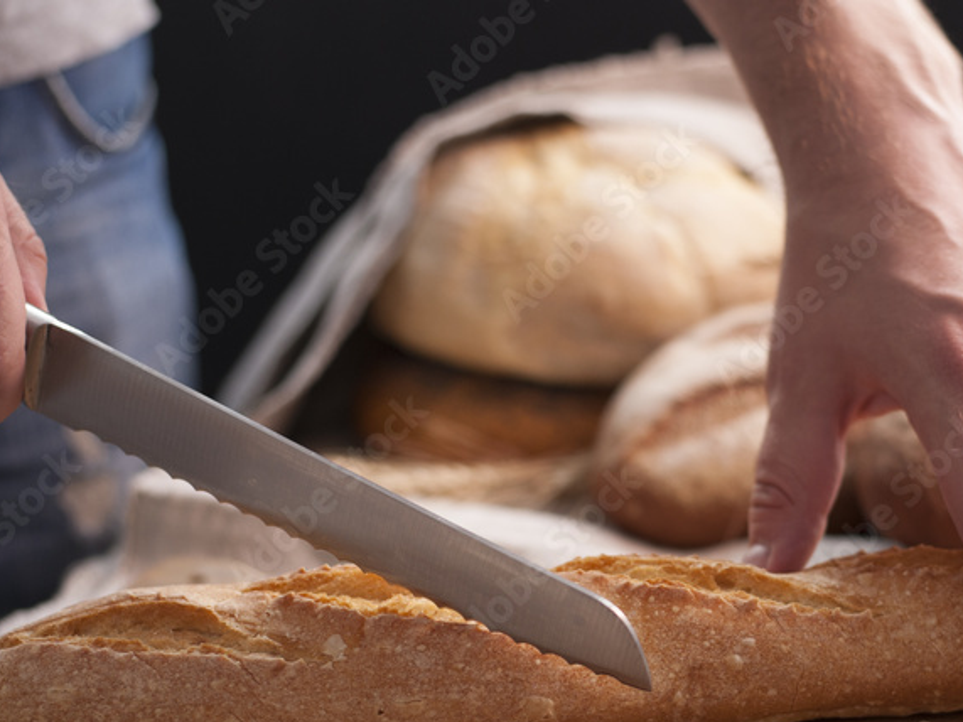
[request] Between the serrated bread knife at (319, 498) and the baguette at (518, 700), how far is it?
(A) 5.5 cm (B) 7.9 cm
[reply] B
